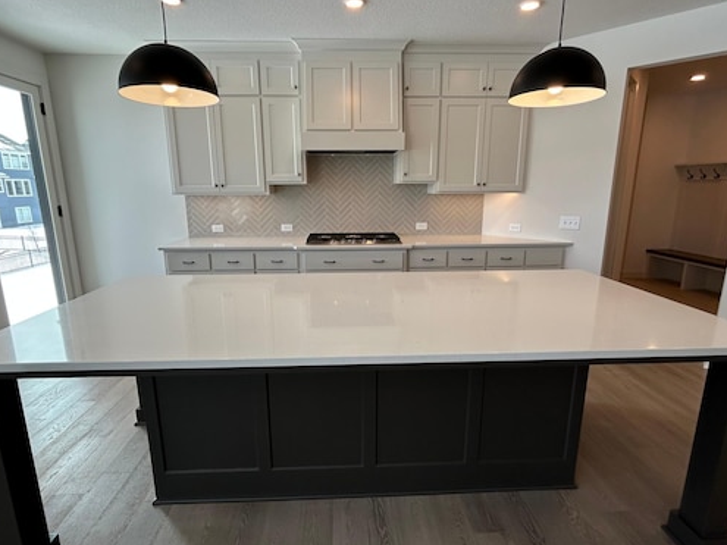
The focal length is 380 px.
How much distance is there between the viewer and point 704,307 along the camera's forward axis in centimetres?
455

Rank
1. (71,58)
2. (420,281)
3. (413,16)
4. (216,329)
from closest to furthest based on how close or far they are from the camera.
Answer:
(216,329) → (420,281) → (413,16) → (71,58)

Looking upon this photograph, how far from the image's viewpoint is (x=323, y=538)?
157 centimetres

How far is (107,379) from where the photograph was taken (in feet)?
9.24

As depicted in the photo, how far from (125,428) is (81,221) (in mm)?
2554

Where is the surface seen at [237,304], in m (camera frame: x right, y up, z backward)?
(-0.55, -0.14, -1.65)

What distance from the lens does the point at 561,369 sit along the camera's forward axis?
1.71 m

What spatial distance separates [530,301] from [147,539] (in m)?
1.88

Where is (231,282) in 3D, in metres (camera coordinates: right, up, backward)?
(-0.71, -0.05, -2.04)

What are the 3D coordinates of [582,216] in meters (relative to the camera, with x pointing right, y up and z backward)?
(1.94, 0.50, -3.44)

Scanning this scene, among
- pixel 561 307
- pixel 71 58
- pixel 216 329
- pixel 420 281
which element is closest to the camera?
pixel 216 329

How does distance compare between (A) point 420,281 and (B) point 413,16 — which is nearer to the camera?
(A) point 420,281

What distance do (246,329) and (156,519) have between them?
1029 millimetres

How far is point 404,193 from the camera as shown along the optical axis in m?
3.97

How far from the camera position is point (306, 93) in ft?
11.0

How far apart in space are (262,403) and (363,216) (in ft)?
8.68

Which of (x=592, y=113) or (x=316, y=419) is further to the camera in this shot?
(x=592, y=113)

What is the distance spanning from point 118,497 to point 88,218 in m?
3.07

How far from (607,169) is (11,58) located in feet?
16.6

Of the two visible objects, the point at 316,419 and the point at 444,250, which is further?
the point at 444,250

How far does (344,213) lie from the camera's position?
13.0 ft

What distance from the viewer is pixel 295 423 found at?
65.9 inches

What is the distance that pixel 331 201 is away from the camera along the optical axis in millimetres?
3927
